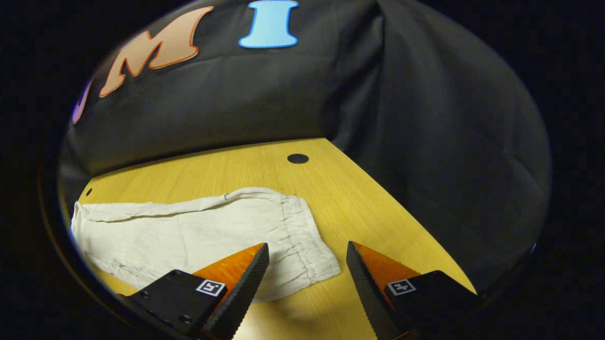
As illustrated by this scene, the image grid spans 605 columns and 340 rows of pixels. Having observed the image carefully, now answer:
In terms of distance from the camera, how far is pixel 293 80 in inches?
15.79

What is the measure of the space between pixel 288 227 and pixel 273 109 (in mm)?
374

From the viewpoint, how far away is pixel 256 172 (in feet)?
1.21

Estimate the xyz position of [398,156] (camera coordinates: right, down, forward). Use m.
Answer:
(0.384, -0.067, 0.576)

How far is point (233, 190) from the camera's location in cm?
30.4

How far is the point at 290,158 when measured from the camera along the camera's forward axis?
1.442ft

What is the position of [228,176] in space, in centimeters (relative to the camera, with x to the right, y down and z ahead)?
(-16.7, 1.6, 34.7)

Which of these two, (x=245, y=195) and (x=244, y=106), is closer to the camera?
(x=245, y=195)

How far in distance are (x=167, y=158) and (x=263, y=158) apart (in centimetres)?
35.1

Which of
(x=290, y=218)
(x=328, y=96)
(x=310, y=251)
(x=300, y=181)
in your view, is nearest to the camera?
(x=310, y=251)

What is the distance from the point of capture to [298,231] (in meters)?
0.20

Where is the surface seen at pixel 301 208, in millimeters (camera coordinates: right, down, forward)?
(-2, 65, 243)

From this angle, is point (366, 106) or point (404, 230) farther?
point (366, 106)

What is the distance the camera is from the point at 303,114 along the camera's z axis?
0.49m

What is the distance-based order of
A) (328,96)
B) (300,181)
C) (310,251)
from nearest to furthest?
(310,251) < (300,181) < (328,96)

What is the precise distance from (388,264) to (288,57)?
1.665 feet

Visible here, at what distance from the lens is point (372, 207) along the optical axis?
0.912ft

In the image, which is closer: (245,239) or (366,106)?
(245,239)

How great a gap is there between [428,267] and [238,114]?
1.849 feet

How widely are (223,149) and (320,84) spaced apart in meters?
0.38

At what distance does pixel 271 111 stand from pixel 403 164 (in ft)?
1.73

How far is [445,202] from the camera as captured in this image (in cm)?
40.9

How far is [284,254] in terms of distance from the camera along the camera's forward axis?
0.560 ft
